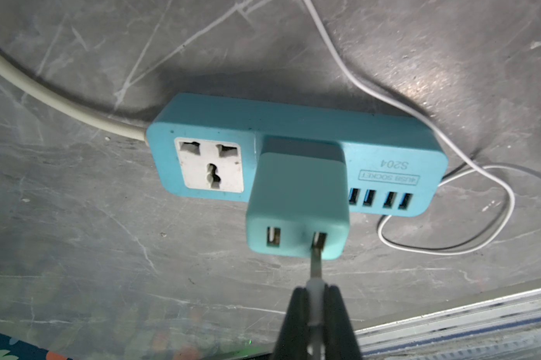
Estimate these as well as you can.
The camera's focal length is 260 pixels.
If the teal power strip were knocked straight sideways toward the closer of the photo's left and right edges, which edge would it head for, left or right? right
To drag the teal power strip toward the middle of the image, which side of it do you hold, right or left? left
